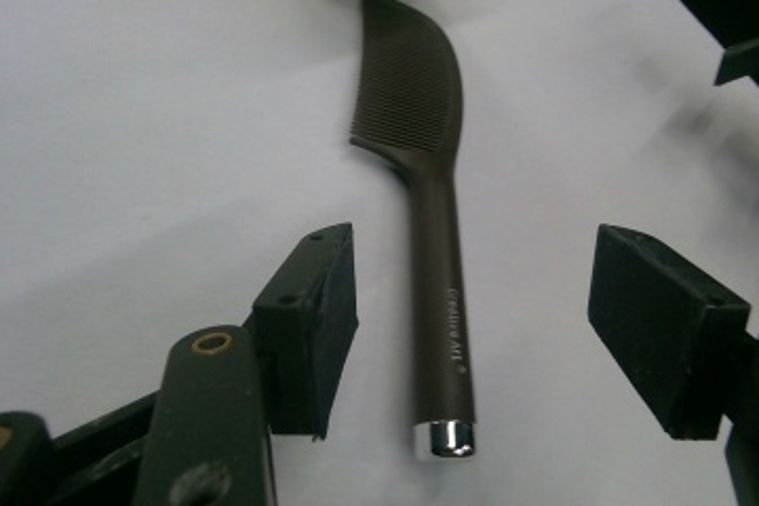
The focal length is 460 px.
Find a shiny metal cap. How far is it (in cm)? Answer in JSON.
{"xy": [445, 437], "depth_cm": 13.2}
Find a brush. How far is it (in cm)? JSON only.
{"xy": [407, 114], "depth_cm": 19.7}
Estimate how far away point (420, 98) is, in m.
0.205
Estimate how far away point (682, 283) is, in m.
0.076
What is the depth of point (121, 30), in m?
0.157
